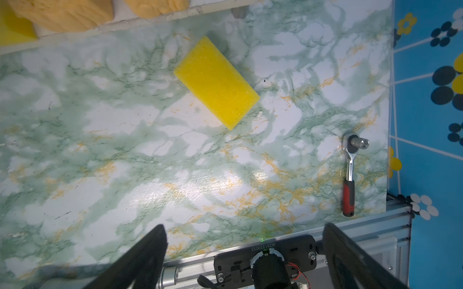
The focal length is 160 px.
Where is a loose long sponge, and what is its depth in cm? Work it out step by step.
Position in the image: (216, 82)
Edge pixels: (199, 100), (234, 67)
Apparent size = √((234 - 199)² + (100 - 67)²) = 48 px
True size ≈ 6.7 cm
Depth = focal length · true size / apparent size = 160 · 6.7 / 48 = 22.3 cm
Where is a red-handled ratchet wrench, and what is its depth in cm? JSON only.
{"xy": [349, 175], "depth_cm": 29.9}
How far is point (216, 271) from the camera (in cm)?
29.5
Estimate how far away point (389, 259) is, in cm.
35.2
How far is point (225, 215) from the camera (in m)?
0.295
